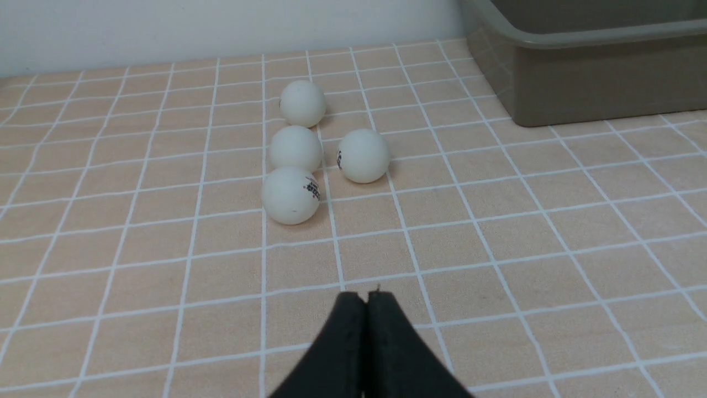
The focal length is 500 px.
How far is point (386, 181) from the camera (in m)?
0.377
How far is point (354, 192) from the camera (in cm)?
37.0
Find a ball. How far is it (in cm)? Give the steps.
Position in the image: (364, 151)
Opposite edges: (364, 129), (364, 183)
Span in the image = 183 − 129 = 54 px
Real span ≈ 4.0 cm
Distance = focal length × real span ÷ span in the image = 500 × 4.0 ÷ 54 = 37.0 cm
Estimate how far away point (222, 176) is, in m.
0.391
